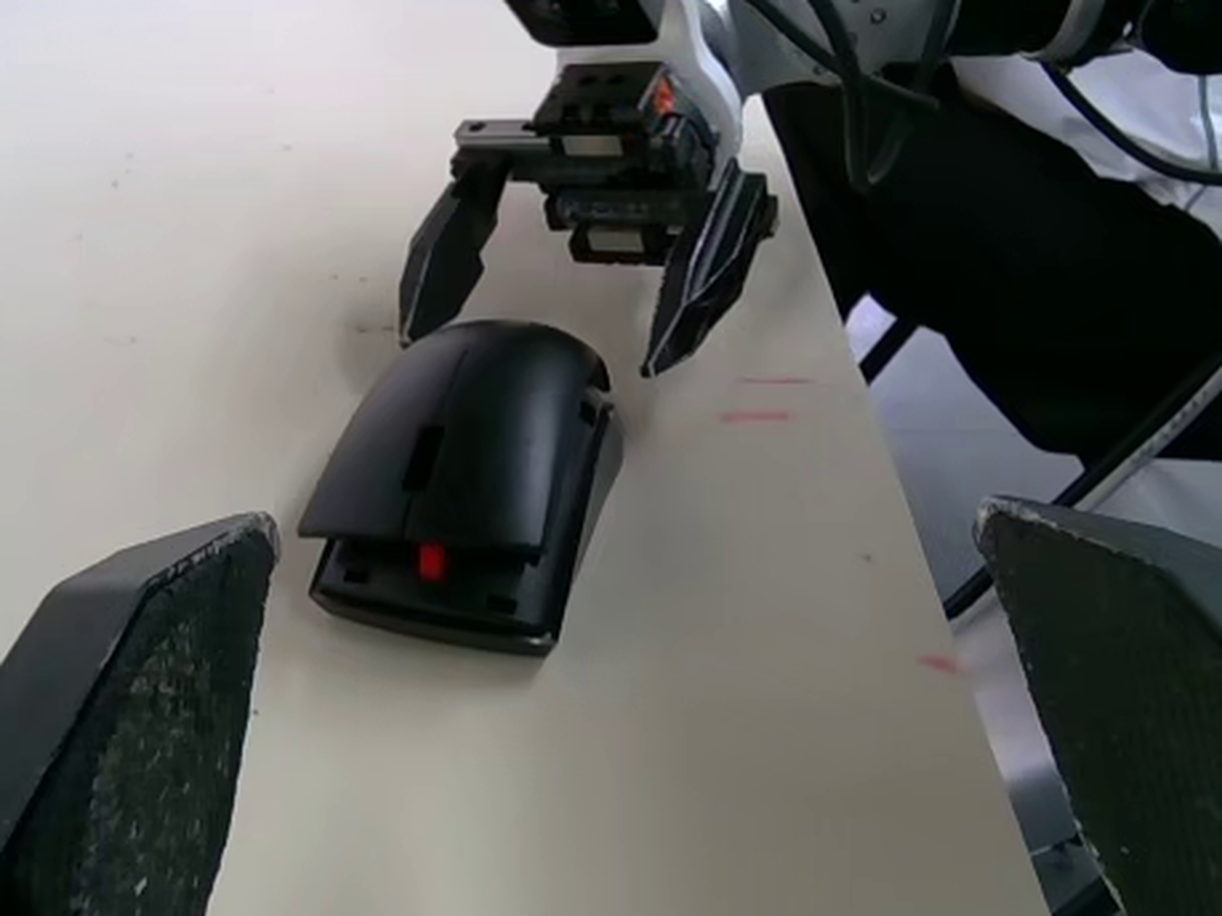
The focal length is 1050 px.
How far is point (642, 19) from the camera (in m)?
0.29
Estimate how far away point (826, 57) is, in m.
0.31
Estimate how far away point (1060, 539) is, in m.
0.09
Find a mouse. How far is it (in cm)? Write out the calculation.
Pixel: (467, 477)
Endpoints: (343, 435), (594, 526)
Span in the image = √((594 − 343)² + (526 − 435)²) = 267 px
Real span ≈ 6.5 cm
Depth = focal length × real span / span in the image = 1050 × 6.5 / 267 = 25.6 cm
